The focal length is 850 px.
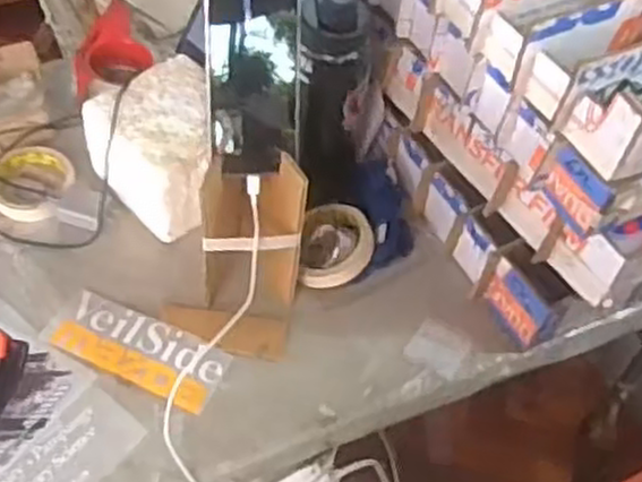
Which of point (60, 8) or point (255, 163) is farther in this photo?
point (60, 8)

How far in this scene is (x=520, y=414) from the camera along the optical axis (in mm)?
1682

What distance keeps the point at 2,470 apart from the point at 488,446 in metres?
1.089

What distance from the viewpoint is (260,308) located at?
2.952 ft

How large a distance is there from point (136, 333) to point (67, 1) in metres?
0.605

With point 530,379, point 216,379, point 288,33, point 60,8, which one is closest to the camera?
point 288,33

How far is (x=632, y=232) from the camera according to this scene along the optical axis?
2.756 feet

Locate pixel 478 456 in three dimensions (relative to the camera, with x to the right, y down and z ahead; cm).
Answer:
(29.9, 41.0, 163.1)

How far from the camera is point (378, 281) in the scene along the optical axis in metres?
0.920

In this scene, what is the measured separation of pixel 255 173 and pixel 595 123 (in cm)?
29.2

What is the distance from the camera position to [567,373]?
174.1 centimetres

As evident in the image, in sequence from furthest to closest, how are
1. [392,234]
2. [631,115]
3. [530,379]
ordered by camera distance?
1. [530,379]
2. [392,234]
3. [631,115]

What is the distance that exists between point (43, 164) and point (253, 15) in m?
0.383

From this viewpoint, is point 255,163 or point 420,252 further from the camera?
point 420,252

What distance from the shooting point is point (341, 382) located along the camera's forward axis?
0.831 metres

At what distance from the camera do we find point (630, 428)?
1469mm

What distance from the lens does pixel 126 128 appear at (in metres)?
0.890

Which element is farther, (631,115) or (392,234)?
(392,234)

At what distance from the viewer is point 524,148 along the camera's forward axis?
799 mm

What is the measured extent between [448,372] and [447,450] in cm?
79.8

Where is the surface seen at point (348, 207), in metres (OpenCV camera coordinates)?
(0.029, -0.036, 0.918)

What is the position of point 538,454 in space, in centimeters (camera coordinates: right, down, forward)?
(42.4, 41.7, 168.0)

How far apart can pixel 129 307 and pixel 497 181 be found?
1.314 ft
